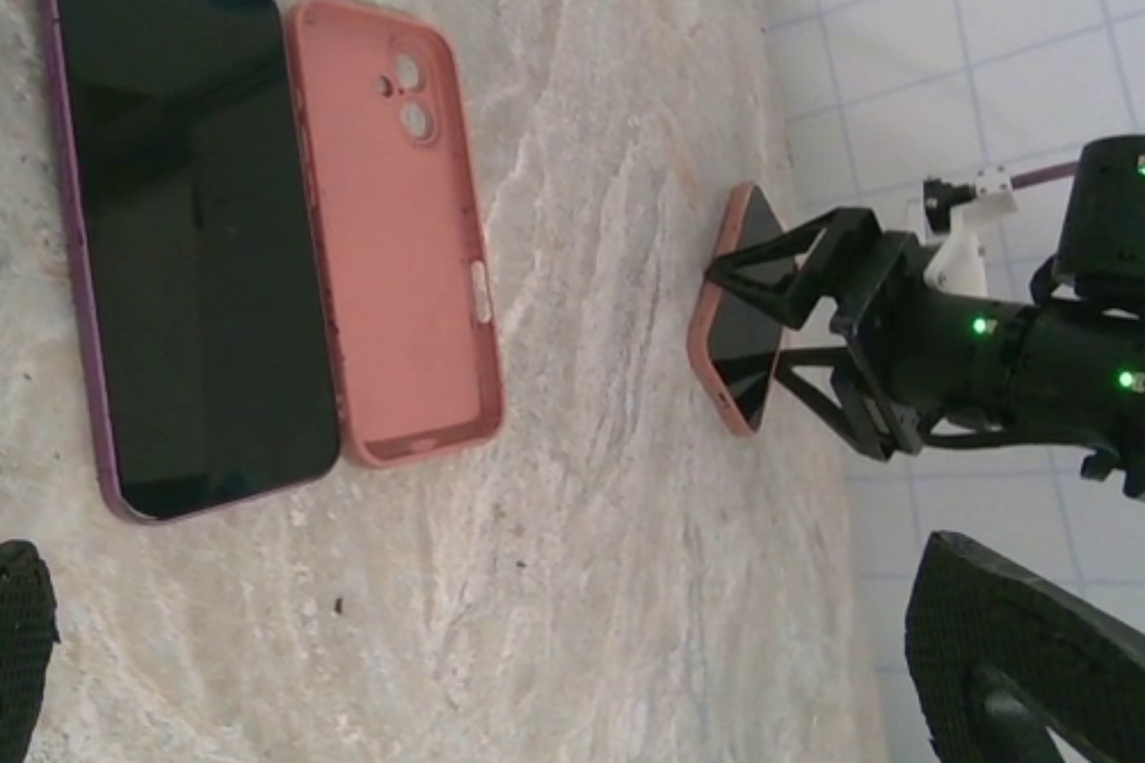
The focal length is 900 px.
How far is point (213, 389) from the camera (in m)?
0.230
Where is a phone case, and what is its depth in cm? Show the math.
Location: (387, 154)
Endpoints: (366, 7), (431, 455)
Size in pixels = √((431 - 366)² + (455 - 7)²) = 453 px
Real size ≈ 15.3 cm
Depth = focal length × real size / size in pixels = 900 × 15.3 / 453 = 30.4 cm
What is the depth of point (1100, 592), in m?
0.567
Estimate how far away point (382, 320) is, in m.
0.290
